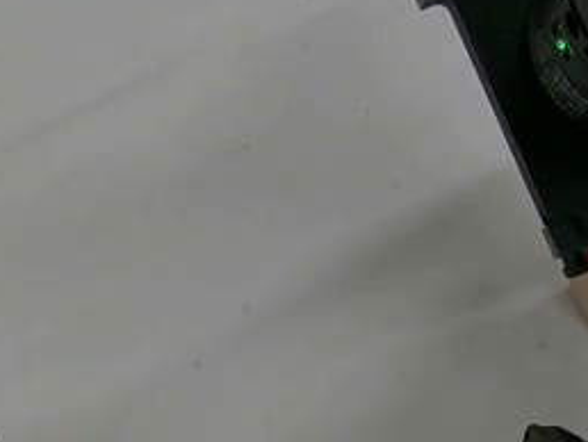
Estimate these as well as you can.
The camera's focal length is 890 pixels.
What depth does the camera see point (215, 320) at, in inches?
15.9 in
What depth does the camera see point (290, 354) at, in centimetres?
38.5 cm
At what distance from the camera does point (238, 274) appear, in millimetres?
413 mm
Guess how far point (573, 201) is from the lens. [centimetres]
23.1 cm
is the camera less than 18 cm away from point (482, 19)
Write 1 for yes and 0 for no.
0
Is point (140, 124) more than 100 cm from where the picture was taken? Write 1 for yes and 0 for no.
0
